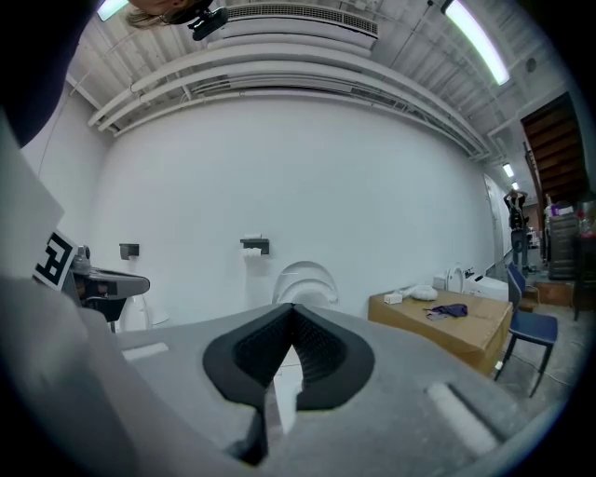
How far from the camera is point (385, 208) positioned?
1022 mm

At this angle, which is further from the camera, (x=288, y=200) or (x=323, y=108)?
(x=323, y=108)

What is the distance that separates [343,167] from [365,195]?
0.28m

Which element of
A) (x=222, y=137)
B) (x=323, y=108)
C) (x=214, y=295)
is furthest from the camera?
(x=323, y=108)

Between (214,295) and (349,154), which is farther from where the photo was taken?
(349,154)

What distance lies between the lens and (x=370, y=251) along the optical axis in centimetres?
97.4

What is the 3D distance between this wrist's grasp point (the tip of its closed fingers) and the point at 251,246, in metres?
0.78

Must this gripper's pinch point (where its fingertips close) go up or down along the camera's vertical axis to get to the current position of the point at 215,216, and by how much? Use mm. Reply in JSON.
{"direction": "up", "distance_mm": 195}

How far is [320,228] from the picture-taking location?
3.135 ft

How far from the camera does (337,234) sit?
0.96 m

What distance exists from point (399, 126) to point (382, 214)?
1.25 meters

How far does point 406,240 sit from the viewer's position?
3.335 feet

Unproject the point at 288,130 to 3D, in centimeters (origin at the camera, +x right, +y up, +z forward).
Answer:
(-6.3, 88.5, 101.4)

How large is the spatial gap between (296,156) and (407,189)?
104.4 centimetres

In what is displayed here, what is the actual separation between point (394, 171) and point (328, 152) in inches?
25.61

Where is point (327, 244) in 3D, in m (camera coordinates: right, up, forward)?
(0.215, -0.051, 0.949)

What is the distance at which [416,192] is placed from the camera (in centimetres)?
108.2

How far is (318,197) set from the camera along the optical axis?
975 millimetres

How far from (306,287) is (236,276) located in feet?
1.64

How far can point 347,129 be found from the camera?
3.526 ft

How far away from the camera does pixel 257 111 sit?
3.329 ft

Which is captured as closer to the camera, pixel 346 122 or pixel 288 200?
pixel 288 200

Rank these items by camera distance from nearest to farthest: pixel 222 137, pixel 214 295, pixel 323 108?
pixel 214 295 < pixel 222 137 < pixel 323 108

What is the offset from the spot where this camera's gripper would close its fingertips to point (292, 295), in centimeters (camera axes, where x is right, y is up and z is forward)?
(-0.7, -21.8, 51.6)

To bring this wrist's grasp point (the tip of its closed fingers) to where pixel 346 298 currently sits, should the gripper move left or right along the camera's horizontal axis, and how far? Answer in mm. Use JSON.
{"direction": "right", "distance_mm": 370}

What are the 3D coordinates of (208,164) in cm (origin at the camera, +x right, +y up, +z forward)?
(-68.3, 56.7, 92.7)

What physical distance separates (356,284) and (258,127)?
147.6cm
